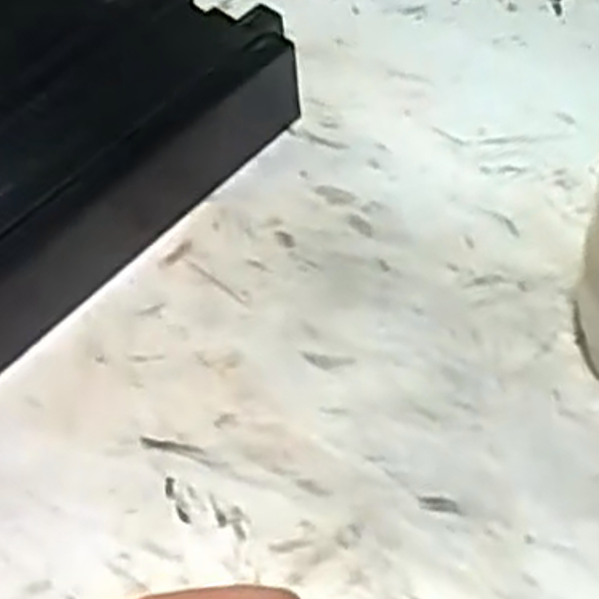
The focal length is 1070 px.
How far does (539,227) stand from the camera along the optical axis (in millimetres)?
475

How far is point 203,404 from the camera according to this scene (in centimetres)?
43.7

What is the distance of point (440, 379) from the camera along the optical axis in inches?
17.14

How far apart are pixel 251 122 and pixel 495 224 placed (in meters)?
0.120

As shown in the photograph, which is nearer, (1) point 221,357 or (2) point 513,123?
(1) point 221,357

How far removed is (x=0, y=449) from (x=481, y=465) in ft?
0.618

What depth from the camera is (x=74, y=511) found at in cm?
41.9

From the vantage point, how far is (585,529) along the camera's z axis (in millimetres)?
400

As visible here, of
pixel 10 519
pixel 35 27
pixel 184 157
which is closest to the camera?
pixel 10 519

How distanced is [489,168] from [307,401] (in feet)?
0.473

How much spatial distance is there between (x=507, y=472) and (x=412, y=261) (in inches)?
4.03

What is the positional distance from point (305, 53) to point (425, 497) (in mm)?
238

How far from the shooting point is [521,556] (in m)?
0.396

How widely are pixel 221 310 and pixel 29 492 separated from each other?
106mm

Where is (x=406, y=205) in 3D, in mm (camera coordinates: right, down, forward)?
(49, -43, 488)

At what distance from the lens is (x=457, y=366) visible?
438mm

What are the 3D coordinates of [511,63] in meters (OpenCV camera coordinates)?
(0.107, -0.118, 0.529)

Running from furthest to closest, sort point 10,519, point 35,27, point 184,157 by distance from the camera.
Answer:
point 35,27 → point 184,157 → point 10,519

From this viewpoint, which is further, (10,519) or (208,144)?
(208,144)

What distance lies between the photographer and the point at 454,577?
0.393m

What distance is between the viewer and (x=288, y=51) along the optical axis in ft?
1.573

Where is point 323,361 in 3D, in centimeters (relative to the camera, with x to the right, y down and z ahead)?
(1.0, 2.5, 44.6)
